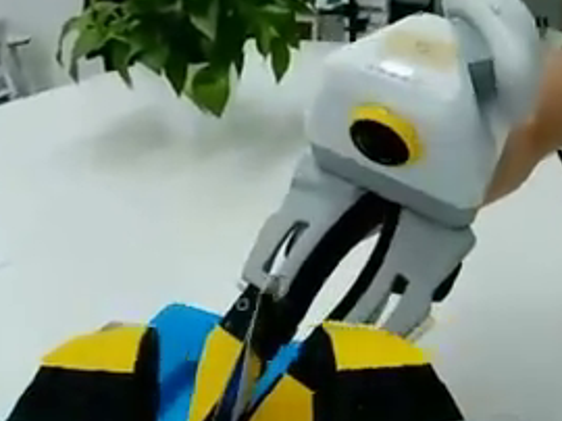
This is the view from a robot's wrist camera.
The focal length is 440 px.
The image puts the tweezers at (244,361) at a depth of 164 mm.
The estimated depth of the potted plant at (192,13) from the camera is 520 mm.
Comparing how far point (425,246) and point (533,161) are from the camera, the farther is point (533,161).
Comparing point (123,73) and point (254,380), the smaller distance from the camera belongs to point (254,380).
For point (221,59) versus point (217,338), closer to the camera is point (217,338).
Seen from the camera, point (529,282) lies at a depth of 371 mm.
